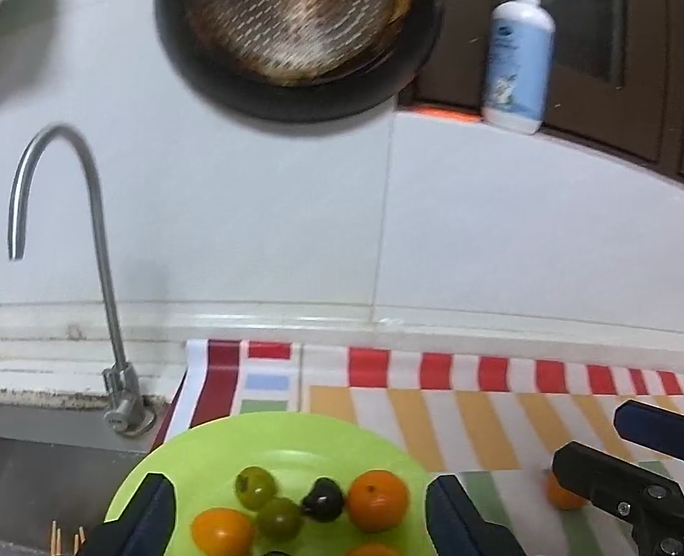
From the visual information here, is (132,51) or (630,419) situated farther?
(132,51)

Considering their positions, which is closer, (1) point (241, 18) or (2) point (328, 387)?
(1) point (241, 18)

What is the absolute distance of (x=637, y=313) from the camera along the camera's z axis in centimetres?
46.1

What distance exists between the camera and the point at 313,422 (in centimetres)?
32.2

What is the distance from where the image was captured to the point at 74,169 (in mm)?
349

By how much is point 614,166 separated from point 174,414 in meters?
0.49

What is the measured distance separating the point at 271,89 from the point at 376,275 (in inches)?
7.69

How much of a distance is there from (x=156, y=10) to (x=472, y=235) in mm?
344

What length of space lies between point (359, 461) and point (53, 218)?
360mm

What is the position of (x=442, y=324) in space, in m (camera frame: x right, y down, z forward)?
(0.102, 0.045, 0.441)

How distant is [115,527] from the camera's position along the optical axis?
0.249ft

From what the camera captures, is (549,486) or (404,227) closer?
(549,486)

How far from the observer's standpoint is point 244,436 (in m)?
0.30

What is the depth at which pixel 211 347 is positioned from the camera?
0.40 metres

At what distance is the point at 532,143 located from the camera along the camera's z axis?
0.38 meters

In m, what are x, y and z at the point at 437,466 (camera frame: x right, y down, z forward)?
(0.077, 0.143, 0.314)

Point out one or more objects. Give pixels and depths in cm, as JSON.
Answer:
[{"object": "soap bottle", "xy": [518, 45], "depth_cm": 34.8}, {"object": "pan", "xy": [299, 9], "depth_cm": 28.3}]

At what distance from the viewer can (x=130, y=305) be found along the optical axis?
0.41 metres
